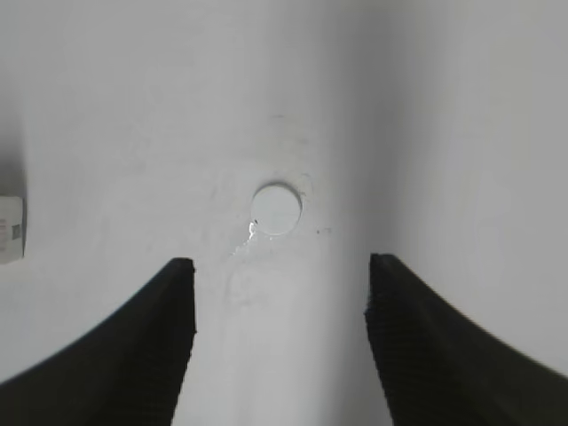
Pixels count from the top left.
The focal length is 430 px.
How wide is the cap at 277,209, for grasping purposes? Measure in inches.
About 1.5 in.
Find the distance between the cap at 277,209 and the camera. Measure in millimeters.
About 328 mm.
